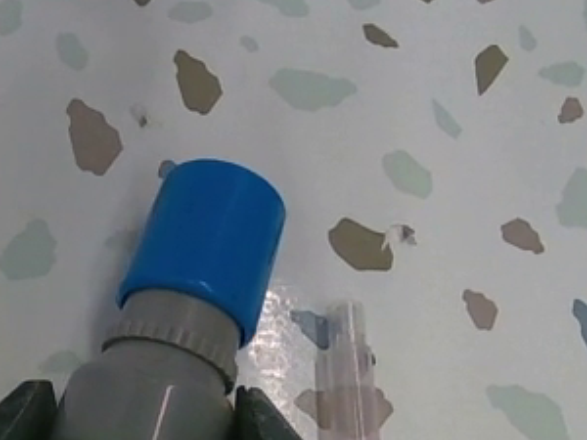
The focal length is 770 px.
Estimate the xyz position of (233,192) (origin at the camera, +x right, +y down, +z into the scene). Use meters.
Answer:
(-0.012, -0.005, 0.146)

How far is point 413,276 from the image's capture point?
7.18 inches

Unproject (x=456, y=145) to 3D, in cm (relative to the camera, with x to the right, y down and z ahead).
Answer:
(4.1, -1.9, 20.4)

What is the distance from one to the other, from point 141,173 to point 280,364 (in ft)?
0.18

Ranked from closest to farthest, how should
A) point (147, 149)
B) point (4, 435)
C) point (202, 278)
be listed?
1. point (4, 435)
2. point (202, 278)
3. point (147, 149)

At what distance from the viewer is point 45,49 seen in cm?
18.4

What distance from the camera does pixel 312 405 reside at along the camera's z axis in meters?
0.16

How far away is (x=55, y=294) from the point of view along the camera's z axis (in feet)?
0.51

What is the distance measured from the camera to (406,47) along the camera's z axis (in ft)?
0.70

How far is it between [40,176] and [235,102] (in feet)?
0.17

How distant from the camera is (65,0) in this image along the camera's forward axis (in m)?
0.19

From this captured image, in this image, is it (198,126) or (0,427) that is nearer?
(0,427)

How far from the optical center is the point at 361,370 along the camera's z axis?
168mm

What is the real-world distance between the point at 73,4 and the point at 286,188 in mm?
73

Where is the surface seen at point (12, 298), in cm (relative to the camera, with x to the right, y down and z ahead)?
(-5.9, 1.6, 15.4)

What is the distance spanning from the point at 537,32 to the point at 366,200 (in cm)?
8.1

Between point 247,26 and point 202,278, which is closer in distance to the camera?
point 202,278

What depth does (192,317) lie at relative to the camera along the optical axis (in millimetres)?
132

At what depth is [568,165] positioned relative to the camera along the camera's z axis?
210mm

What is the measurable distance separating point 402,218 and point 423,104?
0.04 meters

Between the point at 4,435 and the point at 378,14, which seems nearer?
the point at 4,435

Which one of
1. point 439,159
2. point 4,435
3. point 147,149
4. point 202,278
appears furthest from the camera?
point 439,159
